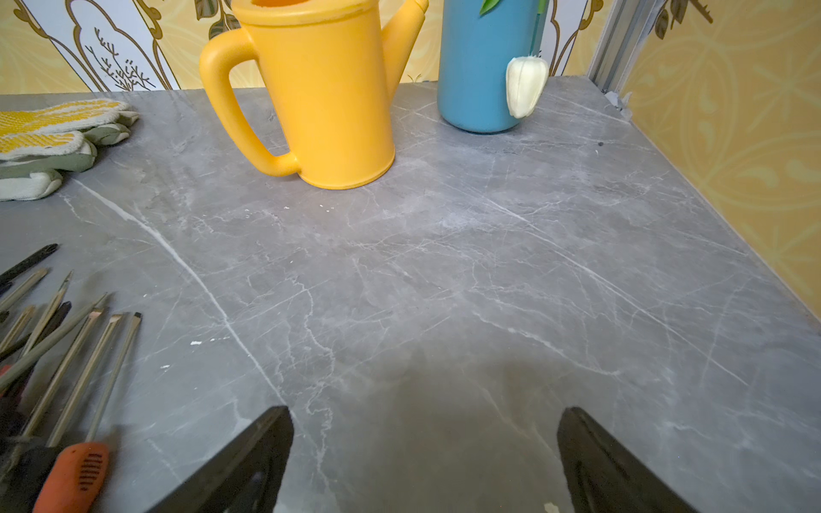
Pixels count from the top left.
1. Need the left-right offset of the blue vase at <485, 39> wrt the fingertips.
The horizontal offset in the image from the tool tip to the blue vase at <485, 39> is 5.7 cm to the right.
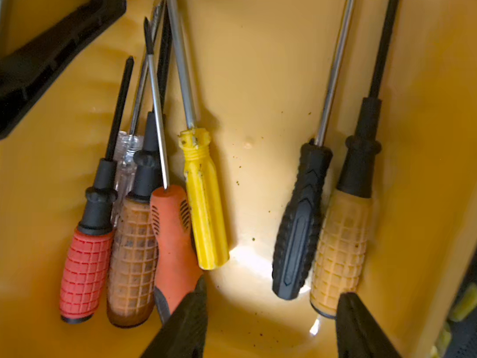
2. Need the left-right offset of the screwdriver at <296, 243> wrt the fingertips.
The horizontal offset in the image from the tool tip to the screwdriver at <296, 243> is 1.6 cm to the right.
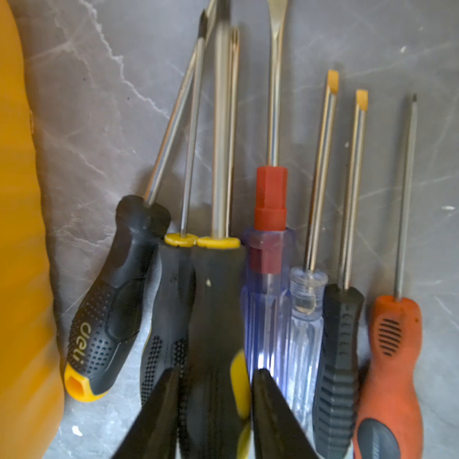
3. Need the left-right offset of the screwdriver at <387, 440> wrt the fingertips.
The horizontal offset in the image from the tool tip to the screwdriver at <387, 440> is 7.2 cm to the right.
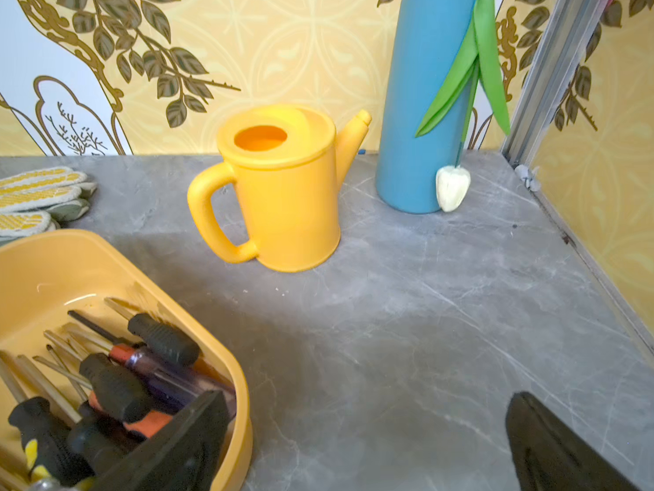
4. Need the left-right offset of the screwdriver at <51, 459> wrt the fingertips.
The horizontal offset in the image from the tool tip to the screwdriver at <51, 459> is 17.2 cm to the left.
